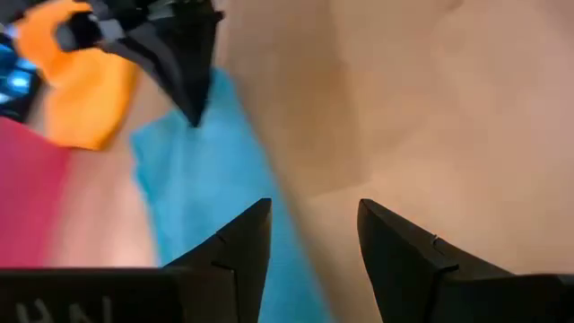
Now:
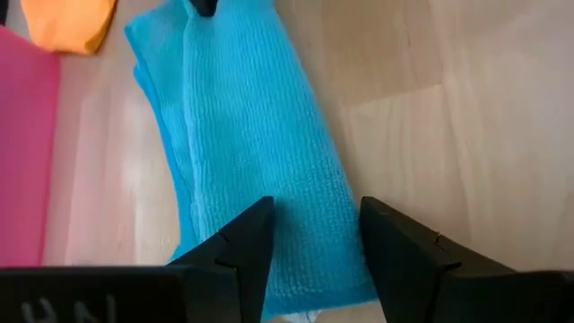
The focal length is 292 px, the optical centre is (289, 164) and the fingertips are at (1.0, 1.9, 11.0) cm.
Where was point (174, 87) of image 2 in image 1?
[165, 180]
